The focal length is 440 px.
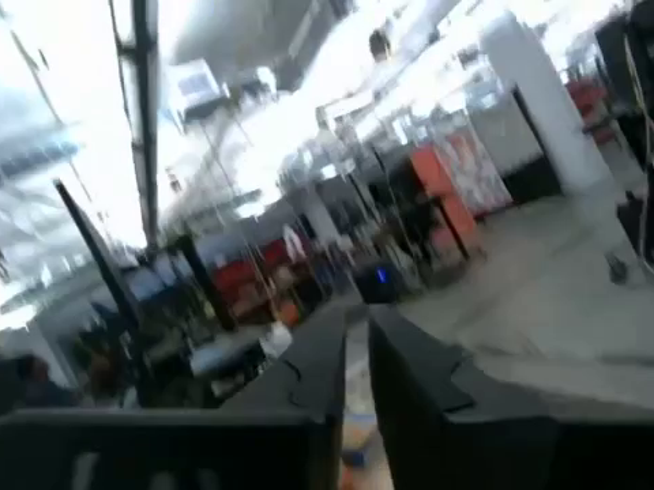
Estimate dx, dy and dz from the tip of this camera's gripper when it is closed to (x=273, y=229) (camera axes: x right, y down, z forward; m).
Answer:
(-0.609, -0.193, 4.833)

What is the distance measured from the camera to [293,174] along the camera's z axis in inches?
202.32

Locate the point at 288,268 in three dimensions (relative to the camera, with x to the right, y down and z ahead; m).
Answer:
(-0.427, 0.263, 4.876)

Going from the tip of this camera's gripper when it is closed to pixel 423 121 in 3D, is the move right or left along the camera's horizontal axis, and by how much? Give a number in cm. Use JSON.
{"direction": "right", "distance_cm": 112.1}

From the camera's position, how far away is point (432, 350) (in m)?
0.079

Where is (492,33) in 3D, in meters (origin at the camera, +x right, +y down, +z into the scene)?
(1.838, -2.355, 4.908)

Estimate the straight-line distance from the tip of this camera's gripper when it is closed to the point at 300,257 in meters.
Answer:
4.835

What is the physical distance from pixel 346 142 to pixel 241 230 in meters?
1.603

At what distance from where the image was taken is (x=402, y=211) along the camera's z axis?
5108 millimetres

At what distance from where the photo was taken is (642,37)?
228.5 centimetres

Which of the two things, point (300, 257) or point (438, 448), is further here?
point (300, 257)

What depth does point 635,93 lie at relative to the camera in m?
2.383

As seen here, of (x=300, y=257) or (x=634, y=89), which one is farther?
(x=300, y=257)

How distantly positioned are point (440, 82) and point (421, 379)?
5.465 metres

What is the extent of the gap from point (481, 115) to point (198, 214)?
3445 mm

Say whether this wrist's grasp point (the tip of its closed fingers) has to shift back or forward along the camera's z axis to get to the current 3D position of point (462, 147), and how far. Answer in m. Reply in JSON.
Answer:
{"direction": "forward", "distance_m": 5.154}

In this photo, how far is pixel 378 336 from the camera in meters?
0.093

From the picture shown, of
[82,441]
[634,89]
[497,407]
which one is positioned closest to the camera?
[82,441]

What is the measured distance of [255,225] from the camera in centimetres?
490.8

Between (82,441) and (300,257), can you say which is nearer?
(82,441)

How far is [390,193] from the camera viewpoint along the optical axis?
16.901 ft

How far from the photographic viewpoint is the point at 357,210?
5.138 m

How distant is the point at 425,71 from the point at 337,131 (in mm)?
1193

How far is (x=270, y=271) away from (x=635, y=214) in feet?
10.864

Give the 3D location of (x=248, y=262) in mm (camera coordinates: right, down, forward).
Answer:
(-851, 186, 4807)

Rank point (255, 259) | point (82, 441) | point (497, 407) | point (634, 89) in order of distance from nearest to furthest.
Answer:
1. point (82, 441)
2. point (497, 407)
3. point (634, 89)
4. point (255, 259)

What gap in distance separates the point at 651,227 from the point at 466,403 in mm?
3618
